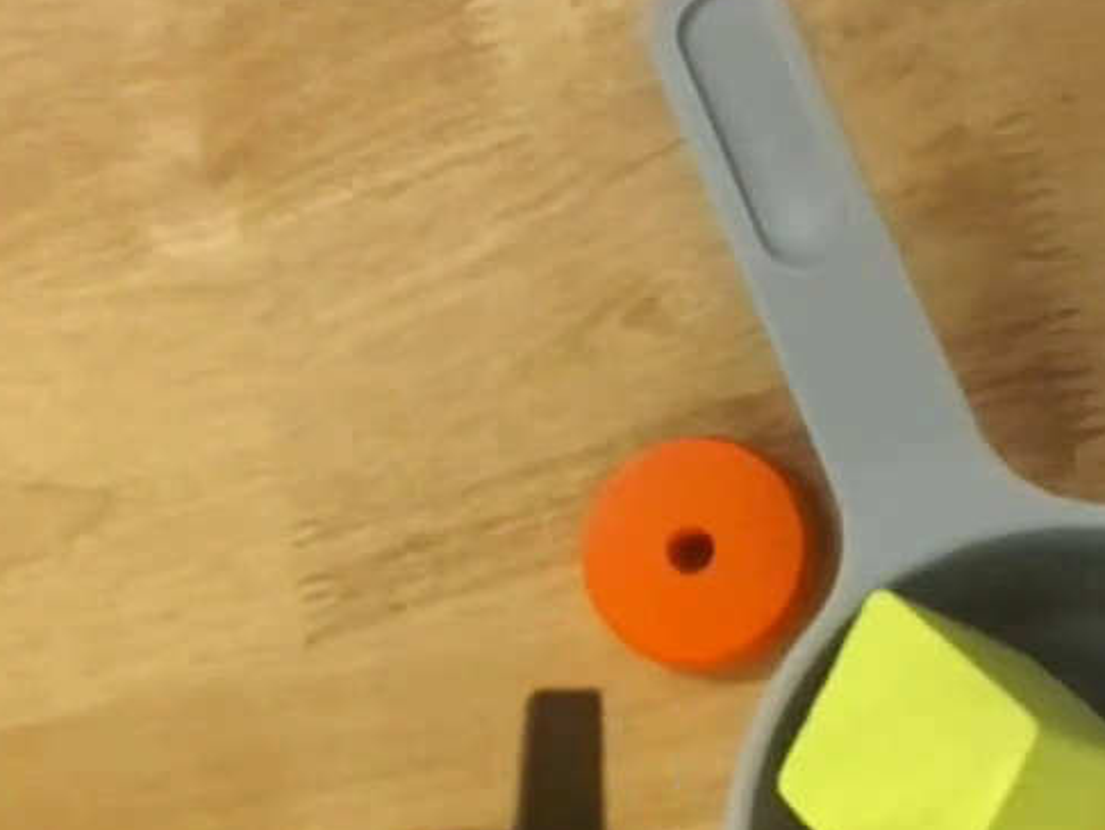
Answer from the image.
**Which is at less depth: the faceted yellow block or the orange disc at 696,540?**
The faceted yellow block

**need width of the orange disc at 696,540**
3.6 centimetres

